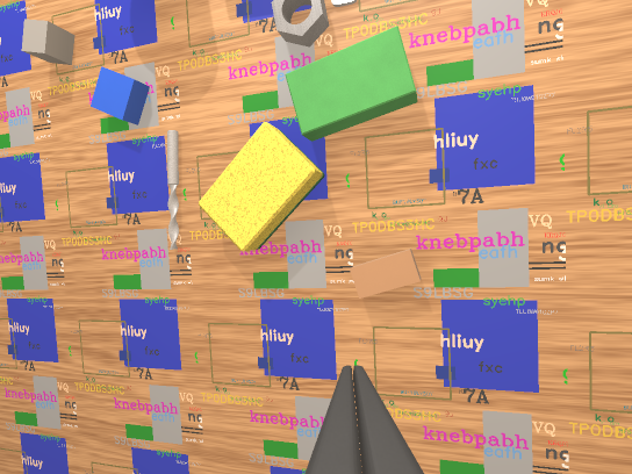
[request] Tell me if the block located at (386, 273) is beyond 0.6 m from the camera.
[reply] no
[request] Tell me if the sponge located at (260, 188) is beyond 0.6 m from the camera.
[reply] no
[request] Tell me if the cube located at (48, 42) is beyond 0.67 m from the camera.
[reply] no
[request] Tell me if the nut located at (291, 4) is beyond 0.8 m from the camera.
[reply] no
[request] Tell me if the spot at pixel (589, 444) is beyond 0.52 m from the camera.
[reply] no
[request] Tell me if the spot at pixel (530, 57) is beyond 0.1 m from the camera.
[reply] yes
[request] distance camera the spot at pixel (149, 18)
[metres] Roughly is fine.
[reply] roughly 0.37 m
